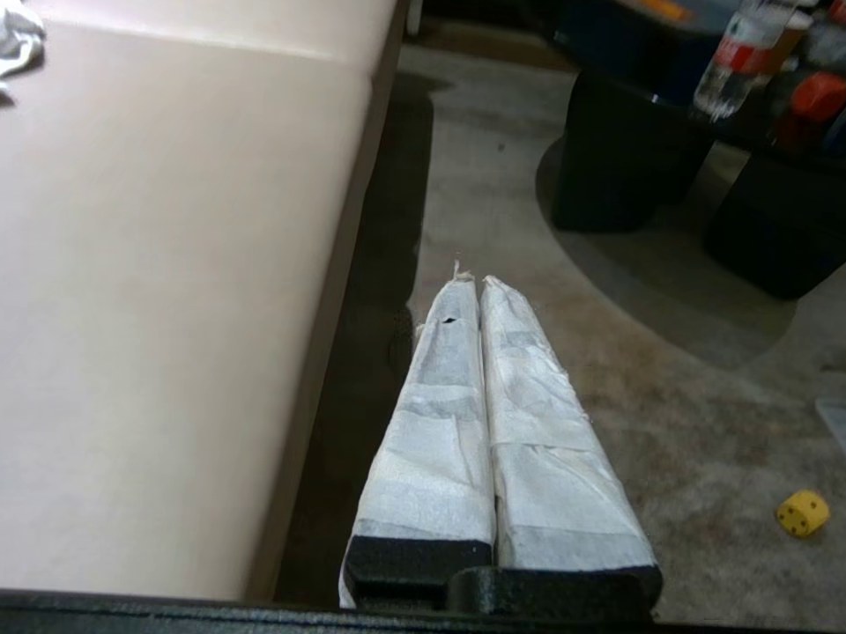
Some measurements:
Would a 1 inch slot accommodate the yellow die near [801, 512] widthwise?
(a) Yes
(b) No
(b) No
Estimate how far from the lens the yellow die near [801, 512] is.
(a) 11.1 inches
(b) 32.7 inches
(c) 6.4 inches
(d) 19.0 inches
(b) 32.7 inches
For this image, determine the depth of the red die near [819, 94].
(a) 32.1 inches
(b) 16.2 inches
(a) 32.1 inches
